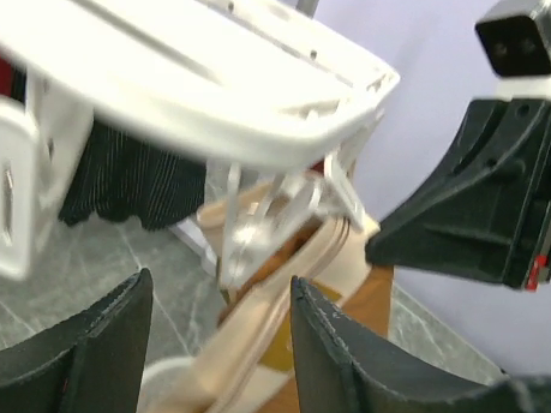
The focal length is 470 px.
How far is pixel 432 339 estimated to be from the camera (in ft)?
2.573

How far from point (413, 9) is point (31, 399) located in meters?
0.799

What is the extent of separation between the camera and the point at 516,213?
0.849 feet

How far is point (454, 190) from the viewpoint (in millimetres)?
254

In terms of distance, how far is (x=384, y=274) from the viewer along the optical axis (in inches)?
10.30

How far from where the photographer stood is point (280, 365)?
0.843 ft

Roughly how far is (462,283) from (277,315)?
664 millimetres

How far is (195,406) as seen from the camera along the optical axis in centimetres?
27.0

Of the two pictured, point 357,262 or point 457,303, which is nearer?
point 357,262

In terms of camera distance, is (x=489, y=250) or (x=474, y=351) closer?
(x=489, y=250)

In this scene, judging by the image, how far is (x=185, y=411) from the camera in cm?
27.6

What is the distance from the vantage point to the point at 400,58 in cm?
78.2

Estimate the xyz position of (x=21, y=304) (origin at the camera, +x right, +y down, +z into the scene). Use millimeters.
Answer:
(-320, 123, 560)

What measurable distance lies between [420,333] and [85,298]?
0.531 metres

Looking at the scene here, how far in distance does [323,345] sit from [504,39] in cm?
26.2

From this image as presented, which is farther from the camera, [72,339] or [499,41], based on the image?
[499,41]

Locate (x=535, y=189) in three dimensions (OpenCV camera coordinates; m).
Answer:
(0.138, -0.009, 0.260)

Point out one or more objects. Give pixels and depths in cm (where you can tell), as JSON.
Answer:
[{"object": "hanger", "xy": [193, 71]}, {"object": "underwear", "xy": [279, 299], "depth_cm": 25.1}]
